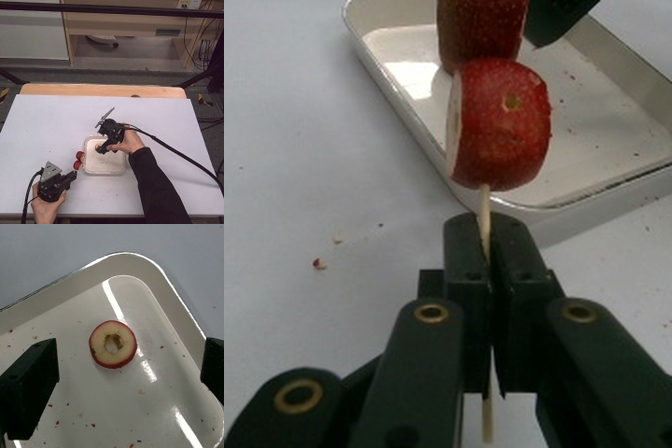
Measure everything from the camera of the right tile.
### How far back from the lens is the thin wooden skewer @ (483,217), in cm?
9.5 centimetres

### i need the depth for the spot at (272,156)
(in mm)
151 millimetres

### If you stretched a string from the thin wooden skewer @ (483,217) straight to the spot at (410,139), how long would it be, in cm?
8.9 centimetres

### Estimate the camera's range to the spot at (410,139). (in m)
0.174 metres

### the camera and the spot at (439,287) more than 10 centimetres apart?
no

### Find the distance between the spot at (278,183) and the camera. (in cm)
14.5 centimetres

